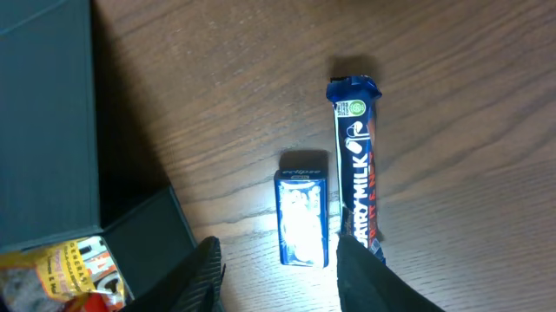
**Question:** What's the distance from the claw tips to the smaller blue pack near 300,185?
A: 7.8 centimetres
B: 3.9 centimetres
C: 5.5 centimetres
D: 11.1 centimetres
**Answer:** D

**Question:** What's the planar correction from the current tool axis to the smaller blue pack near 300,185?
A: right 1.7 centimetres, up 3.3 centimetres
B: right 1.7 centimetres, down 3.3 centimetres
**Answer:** B

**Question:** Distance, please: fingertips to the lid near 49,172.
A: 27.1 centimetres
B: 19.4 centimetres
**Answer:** B

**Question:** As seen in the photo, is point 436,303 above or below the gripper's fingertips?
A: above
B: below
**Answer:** B

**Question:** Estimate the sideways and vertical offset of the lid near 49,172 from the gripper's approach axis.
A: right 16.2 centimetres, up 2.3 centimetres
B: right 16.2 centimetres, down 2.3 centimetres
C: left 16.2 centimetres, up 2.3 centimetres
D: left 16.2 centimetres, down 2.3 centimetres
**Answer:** D

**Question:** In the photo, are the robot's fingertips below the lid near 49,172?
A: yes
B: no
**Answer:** A

